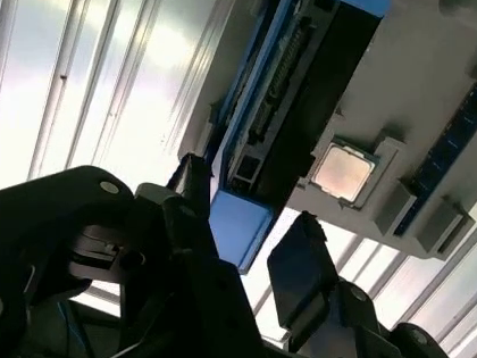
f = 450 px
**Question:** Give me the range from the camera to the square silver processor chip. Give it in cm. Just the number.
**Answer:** 30.0

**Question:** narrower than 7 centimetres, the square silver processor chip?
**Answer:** Yep.

